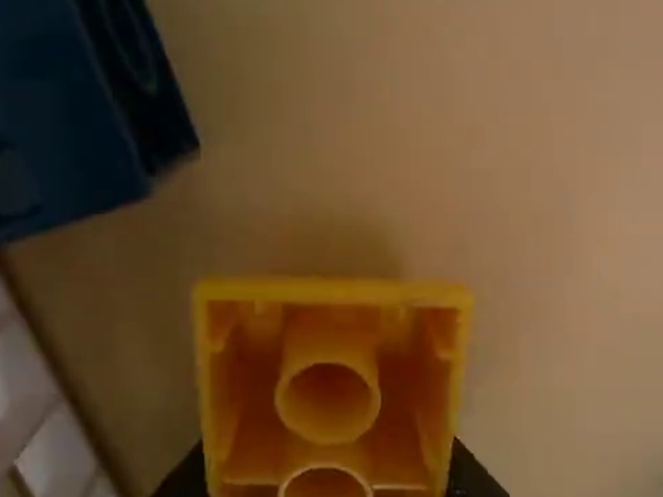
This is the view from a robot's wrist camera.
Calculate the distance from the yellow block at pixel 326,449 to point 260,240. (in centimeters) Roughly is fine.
around 3 centimeters
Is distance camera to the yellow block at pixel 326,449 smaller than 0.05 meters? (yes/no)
no
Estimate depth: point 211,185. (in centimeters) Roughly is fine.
around 8 centimeters
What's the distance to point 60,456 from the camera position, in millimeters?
around 89 millimeters
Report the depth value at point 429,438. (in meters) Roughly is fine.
around 0.07 meters
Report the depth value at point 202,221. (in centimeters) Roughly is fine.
around 8 centimeters
